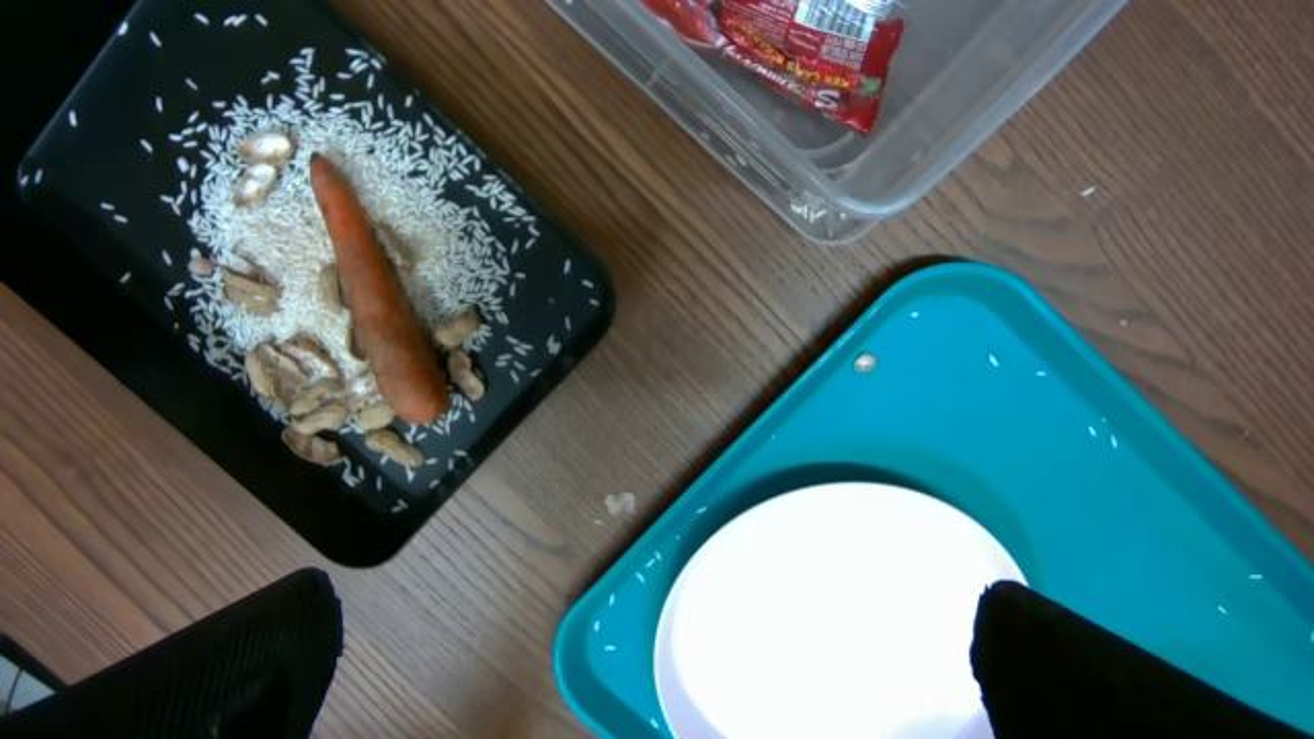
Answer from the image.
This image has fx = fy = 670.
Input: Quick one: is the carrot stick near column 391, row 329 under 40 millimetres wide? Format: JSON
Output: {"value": true}
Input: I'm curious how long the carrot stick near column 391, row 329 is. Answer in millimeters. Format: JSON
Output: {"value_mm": 134}
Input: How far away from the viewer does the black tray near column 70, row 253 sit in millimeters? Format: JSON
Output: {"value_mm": 322}
